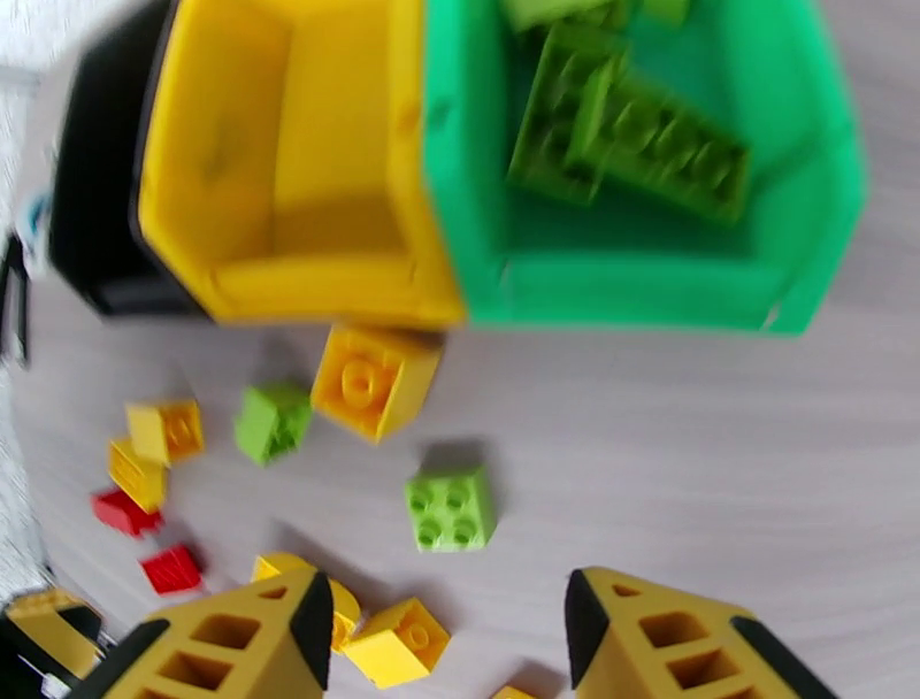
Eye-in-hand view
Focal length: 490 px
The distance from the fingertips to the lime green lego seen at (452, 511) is four inches.
